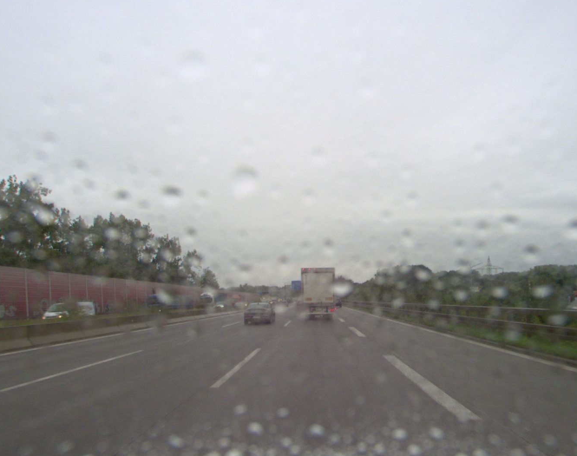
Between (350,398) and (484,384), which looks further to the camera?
(484,384)

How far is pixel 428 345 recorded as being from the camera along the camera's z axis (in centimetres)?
1298

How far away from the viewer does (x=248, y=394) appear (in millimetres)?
6693

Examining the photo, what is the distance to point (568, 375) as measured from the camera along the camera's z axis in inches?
297

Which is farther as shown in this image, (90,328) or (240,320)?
(240,320)

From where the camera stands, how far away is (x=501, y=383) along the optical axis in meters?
6.95

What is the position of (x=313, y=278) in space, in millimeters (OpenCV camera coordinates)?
(1892, 3784, 30971)

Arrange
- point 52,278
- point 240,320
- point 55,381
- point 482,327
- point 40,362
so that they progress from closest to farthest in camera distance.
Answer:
point 55,381 < point 40,362 < point 482,327 < point 240,320 < point 52,278

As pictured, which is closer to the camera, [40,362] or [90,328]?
[40,362]

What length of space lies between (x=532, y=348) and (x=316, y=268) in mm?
20767

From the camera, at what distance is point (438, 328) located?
19624 mm

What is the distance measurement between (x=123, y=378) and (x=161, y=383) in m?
1.31

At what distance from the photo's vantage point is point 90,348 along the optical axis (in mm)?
14697

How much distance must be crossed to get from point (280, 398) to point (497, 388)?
144 inches

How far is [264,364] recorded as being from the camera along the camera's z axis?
994cm

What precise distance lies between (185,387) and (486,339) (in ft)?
35.6

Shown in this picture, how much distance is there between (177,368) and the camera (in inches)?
382

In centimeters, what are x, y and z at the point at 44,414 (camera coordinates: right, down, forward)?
(-347, 261, 583)

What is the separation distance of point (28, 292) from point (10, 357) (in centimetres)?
3964

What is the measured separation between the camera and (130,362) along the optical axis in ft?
35.6

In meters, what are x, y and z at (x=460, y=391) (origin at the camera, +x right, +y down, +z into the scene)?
(2.86, 2.65, 6.48)

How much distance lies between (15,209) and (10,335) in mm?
73651

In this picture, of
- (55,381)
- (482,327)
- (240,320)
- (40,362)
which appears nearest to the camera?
(55,381)
